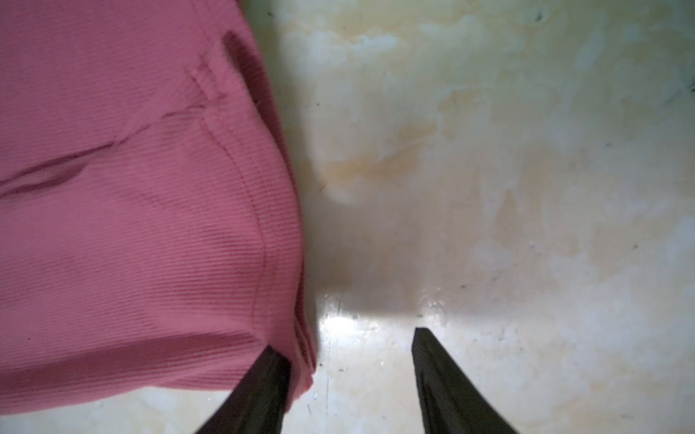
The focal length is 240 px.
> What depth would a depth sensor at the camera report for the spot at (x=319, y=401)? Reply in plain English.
Relative to the camera, the spot at (x=319, y=401) sits at a depth of 4.7 inches.
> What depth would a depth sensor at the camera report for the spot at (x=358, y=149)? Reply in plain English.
The estimated depth of the spot at (x=358, y=149) from the camera is 3.9 inches.
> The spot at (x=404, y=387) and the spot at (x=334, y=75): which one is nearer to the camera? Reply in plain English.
Measured from the camera, the closer of the spot at (x=404, y=387) and the spot at (x=334, y=75) is the spot at (x=334, y=75).
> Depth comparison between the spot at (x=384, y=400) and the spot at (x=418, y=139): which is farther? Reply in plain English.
Checking the spot at (x=384, y=400) against the spot at (x=418, y=139), the farther from the camera turns out to be the spot at (x=384, y=400).
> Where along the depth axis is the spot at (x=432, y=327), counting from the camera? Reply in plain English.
In this image, the depth of the spot at (x=432, y=327) is roughly 4.4 inches.
